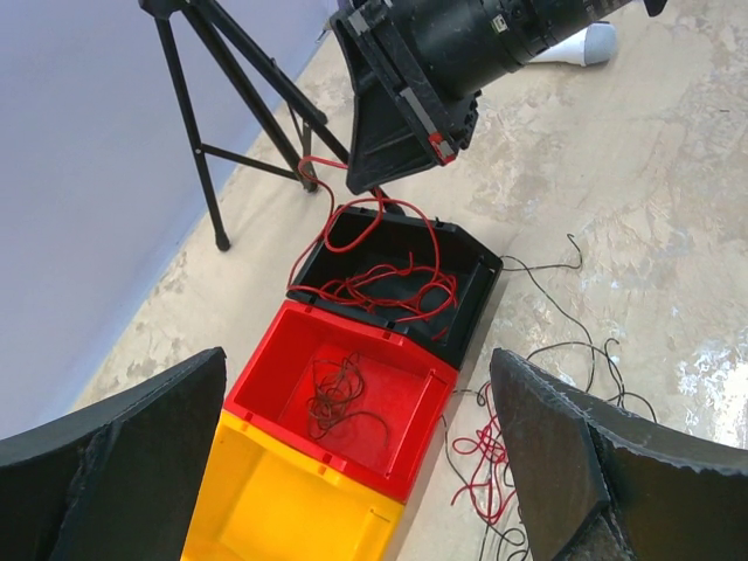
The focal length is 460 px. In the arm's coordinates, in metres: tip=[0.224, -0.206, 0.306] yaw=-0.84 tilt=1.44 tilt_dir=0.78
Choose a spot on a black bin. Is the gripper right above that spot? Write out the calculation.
Black bin: pixel (399, 236)
Going straight down, the gripper lands at: (494, 496)
Error right in the image ≈ -0.057 m
Error up in the image ≈ 0.248 m
Image right, in the arm's axes = (cos(yaw), sin(yaw)) = (cos(-0.84), sin(-0.84)) = (0.667, -0.745)
Image up, in the arm's axes = (-sin(yaw), cos(yaw)) = (0.745, 0.667)
Move = error right × image right + error up × image up = -0.057 × (0.667, -0.745) + 0.248 × (0.745, 0.667) = (0.147, 0.208) m
Goal = tip + move = (0.224, -0.206) + (0.147, 0.208) = (0.371, 0.002) m
Distance to move = √(0.147² + 0.208²) = 0.255 m
Lined up (within 0.02 m)? 0.255 ≥ 0.02, so no
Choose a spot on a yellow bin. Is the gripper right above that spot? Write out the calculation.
Yellow bin: pixel (271, 503)
Going straight down, the gripper lands at: (494, 496)
Error right in the image ≈ -0.212 m
Error up in the image ≈ 0.006 m
Image right, in the arm's axes = (cos(yaw), sin(yaw)) = (cos(-0.84), sin(-0.84)) = (0.667, -0.745)
Image up, in the arm's axes = (-sin(yaw), cos(yaw)) = (0.745, 0.667)
Move = error right × image right + error up × image up = -0.212 × (0.667, -0.745) + 0.006 × (0.745, 0.667) = (-0.137, 0.162) m
Goal = tip + move = (0.224, -0.206) + (-0.137, 0.162) = (0.087, -0.044) m
Distance to move = √((-0.137)² + 0.162²) = 0.212 m
Lined up (within 0.02 m)? 0.212 ≥ 0.02, so no
